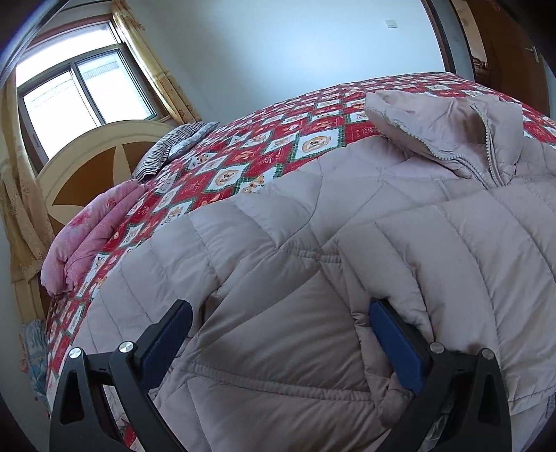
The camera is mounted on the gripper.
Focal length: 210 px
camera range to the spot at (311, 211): 160 mm.
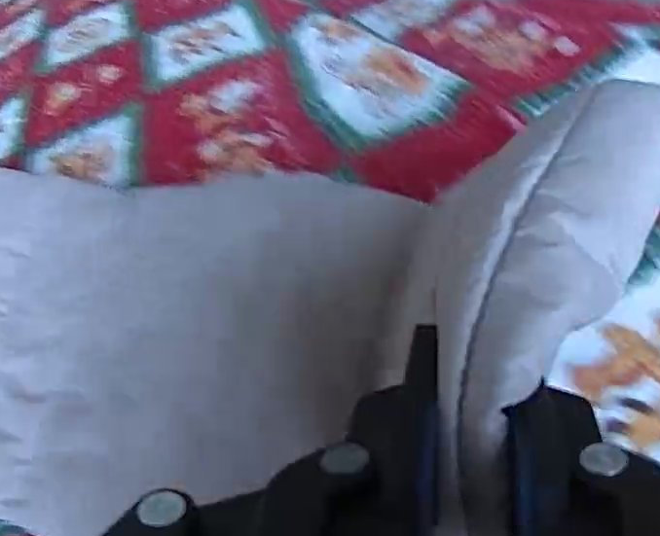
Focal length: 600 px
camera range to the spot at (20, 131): 407 mm.
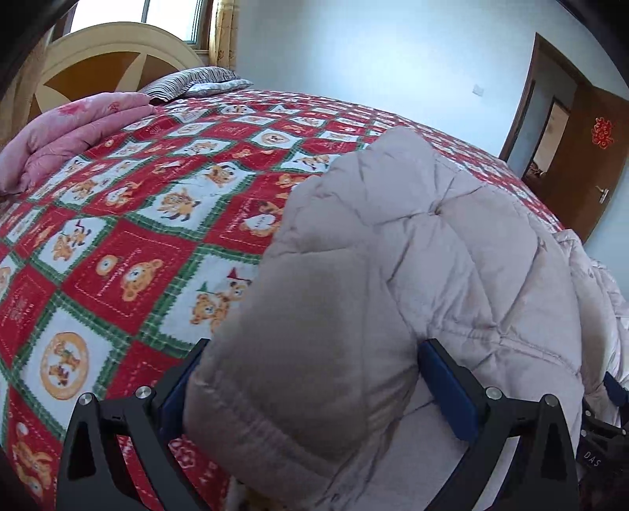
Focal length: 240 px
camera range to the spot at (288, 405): 74 mm.
